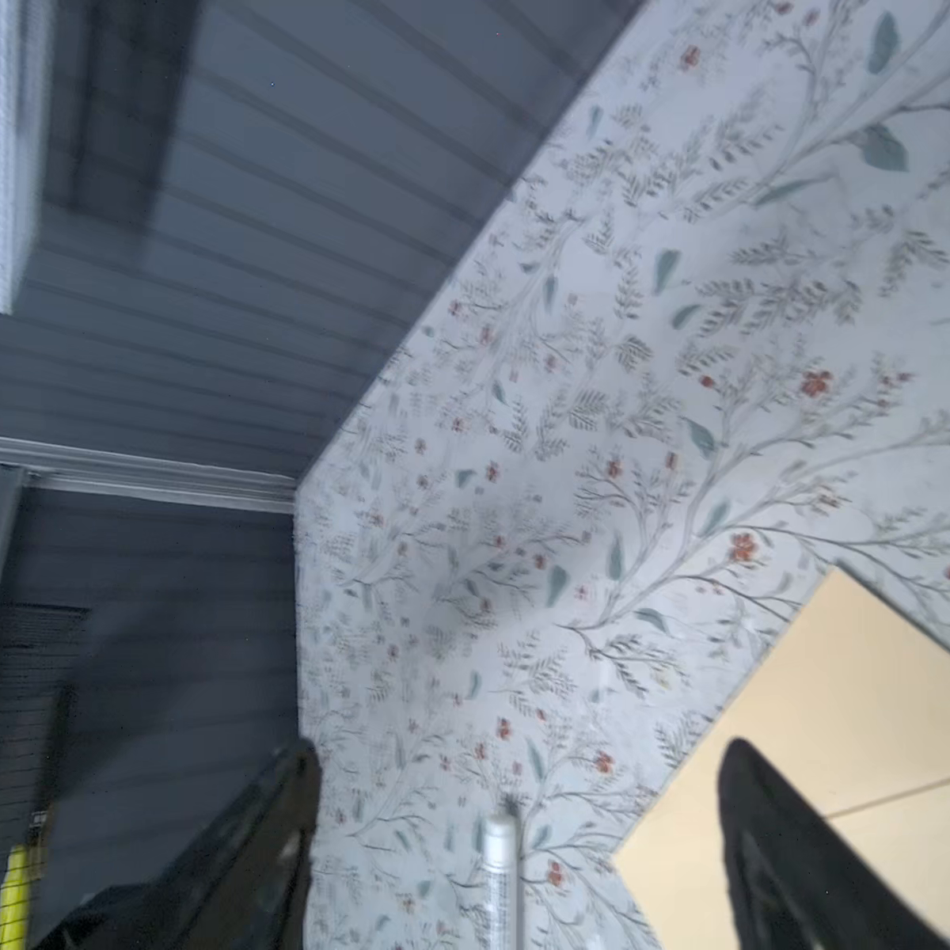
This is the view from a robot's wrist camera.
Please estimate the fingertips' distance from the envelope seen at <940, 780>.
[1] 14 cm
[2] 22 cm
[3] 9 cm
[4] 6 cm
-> 2
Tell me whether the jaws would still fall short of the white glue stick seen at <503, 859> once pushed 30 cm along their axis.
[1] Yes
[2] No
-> 2
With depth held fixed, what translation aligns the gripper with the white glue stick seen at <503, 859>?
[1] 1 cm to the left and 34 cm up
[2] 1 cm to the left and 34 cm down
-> 2
